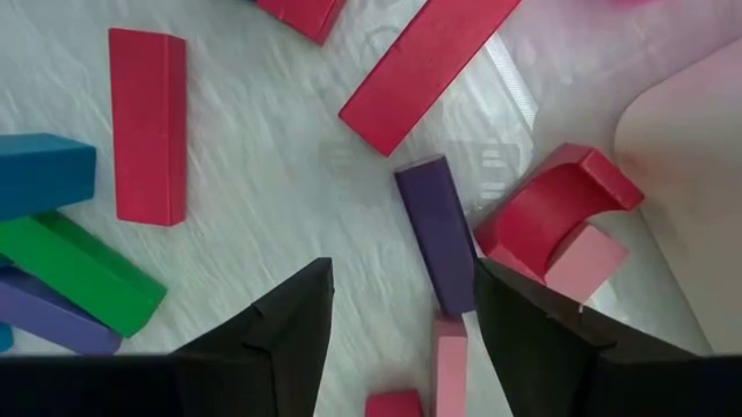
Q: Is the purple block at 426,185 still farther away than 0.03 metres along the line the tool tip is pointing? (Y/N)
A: Y
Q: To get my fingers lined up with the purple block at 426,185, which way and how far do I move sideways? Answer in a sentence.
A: The left-right offset of the purple block at 426,185 with respect to the end effector is 0.014 metres right.
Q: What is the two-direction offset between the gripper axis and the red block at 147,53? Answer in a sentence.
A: The gripper is lined up with the red block at 147,53 once it moves 0.110 metres left and 0.061 metres up.
